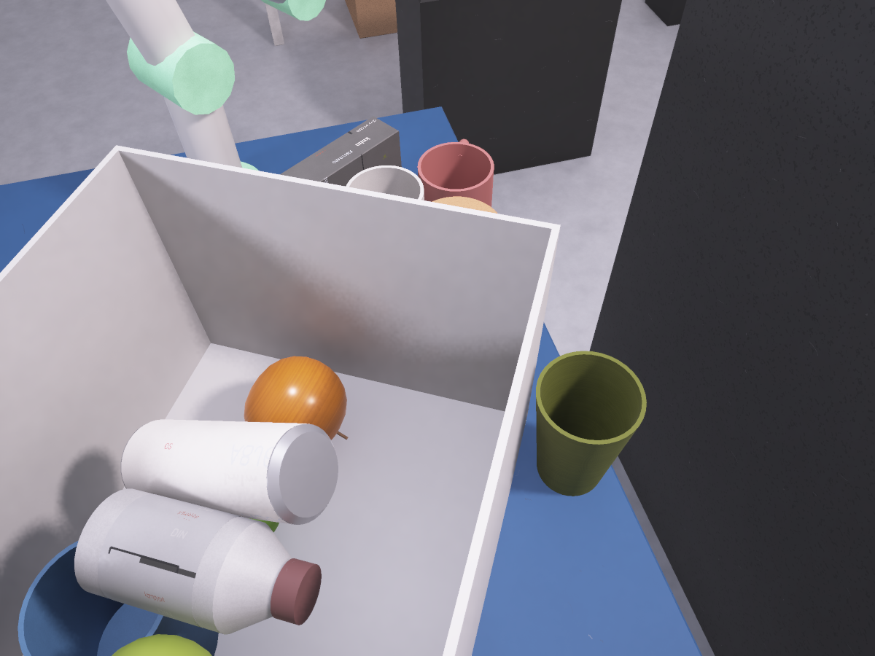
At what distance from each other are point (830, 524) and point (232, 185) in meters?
0.763

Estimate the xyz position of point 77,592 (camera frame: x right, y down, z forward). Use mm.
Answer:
(-228, 168, 427)

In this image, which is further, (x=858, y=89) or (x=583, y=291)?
(x=583, y=291)

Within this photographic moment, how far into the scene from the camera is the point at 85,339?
0.456 meters

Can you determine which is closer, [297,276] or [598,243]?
[297,276]

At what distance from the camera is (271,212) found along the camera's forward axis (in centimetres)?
45.4

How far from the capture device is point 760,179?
77.5 centimetres

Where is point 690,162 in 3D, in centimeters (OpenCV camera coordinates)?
(34.0, -22.3, 90.4)

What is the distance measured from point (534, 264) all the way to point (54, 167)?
2040 millimetres

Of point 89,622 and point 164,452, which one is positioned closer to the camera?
point 164,452

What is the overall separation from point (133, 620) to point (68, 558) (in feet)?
0.303

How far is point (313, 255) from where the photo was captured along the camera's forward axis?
47.8cm

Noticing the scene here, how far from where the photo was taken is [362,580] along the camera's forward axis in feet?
1.598

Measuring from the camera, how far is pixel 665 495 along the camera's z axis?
3.997ft

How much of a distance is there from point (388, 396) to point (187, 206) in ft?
0.737

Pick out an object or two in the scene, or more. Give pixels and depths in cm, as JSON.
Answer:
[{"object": "bottle", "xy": [192, 563], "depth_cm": 33.3}]

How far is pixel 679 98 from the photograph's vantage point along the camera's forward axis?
89.6 cm

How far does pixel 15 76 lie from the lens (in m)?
2.314
